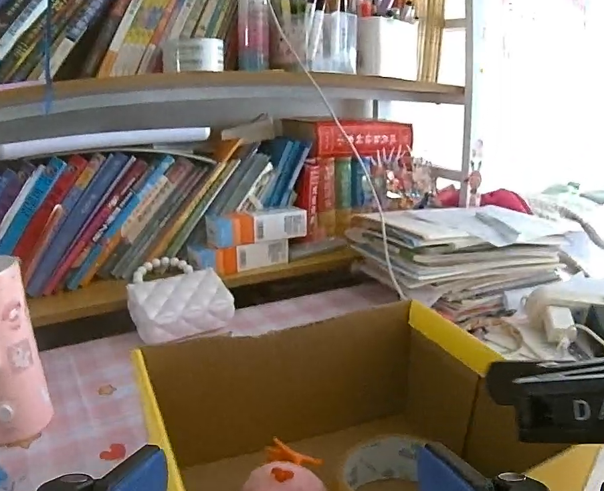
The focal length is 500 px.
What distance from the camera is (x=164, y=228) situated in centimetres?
71.8

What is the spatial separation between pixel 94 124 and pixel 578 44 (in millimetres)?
1581

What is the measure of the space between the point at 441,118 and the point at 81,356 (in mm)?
914

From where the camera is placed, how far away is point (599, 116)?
1626mm

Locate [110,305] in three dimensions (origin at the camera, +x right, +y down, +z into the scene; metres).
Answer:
(-0.259, 0.075, 0.637)

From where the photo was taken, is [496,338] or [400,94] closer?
[496,338]

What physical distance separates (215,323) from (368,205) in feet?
1.196

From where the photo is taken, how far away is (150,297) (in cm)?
59.9

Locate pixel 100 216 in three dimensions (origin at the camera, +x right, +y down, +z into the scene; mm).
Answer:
(-282, -48, 668)

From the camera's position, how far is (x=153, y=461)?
11.7 cm

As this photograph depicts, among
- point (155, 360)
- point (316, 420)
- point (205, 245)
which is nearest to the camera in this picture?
point (155, 360)

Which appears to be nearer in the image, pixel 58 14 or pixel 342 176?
pixel 58 14

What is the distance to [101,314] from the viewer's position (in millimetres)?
641

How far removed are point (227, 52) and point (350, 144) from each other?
28.0cm

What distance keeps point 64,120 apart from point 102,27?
0.152m

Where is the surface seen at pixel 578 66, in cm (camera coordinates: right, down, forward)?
(95.9, -67.1, 149.7)

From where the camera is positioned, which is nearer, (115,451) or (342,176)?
(115,451)

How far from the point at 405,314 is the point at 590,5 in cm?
172.2

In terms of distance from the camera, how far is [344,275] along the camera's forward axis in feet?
2.717

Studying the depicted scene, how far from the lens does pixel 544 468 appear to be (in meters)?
0.215

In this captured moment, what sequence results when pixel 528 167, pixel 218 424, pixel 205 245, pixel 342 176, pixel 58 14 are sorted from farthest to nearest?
pixel 528 167
pixel 342 176
pixel 205 245
pixel 58 14
pixel 218 424

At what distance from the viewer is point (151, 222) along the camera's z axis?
711 millimetres

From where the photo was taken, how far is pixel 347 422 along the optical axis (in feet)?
1.410
